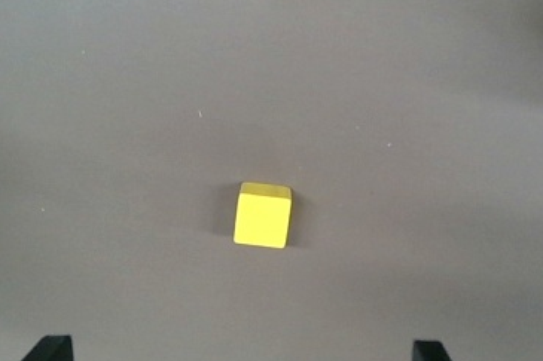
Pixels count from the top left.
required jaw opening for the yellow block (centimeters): 5.0
